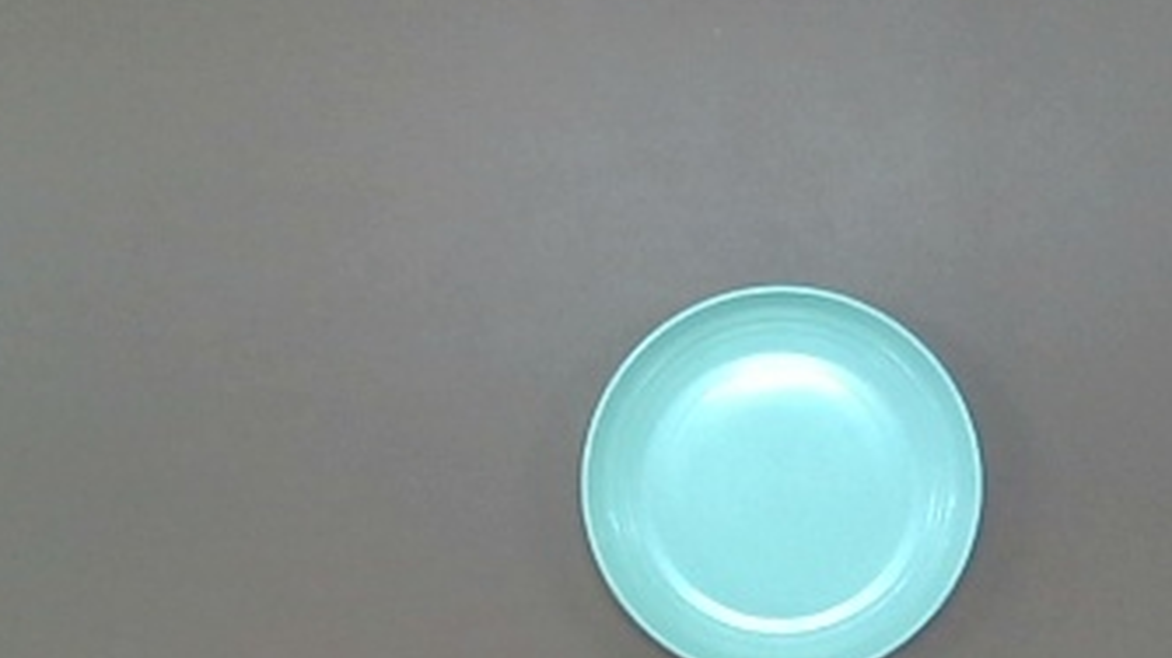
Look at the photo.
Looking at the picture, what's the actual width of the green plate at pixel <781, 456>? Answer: 19.6 cm
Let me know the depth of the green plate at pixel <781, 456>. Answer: 69.0 cm
